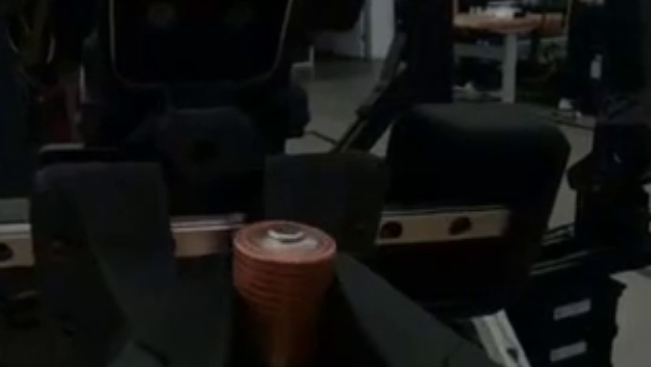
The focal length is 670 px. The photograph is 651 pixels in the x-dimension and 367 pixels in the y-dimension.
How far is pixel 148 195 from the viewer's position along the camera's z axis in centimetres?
14.8

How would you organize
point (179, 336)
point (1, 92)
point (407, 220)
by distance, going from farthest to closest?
point (1, 92), point (407, 220), point (179, 336)

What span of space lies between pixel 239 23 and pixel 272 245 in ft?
0.282

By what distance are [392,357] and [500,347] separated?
1.766 ft

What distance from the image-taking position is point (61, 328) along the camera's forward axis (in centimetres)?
14.5

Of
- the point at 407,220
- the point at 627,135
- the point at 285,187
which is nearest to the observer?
the point at 285,187

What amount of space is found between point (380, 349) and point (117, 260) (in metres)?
0.081

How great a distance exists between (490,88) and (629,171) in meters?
4.624

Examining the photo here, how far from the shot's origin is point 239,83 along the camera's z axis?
0.175 m

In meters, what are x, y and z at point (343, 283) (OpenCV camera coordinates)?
(0.002, 0.014, 0.094)

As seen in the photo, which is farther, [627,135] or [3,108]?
[627,135]

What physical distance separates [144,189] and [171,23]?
0.136 ft

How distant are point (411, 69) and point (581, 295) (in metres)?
0.308

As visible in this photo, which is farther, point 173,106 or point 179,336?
point 173,106

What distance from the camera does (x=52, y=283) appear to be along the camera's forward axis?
0.142 meters

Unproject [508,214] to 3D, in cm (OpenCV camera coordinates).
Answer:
(4.7, 0.8, 18.7)

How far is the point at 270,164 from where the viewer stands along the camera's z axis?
156 millimetres

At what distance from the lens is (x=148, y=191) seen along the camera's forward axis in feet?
0.485

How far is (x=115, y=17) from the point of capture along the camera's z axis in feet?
0.495

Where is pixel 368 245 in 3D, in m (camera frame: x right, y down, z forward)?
(0.009, 0.015, 0.166)

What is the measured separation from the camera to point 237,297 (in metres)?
0.091

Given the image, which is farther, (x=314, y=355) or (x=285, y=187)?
(x=285, y=187)

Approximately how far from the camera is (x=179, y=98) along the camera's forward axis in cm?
16.9
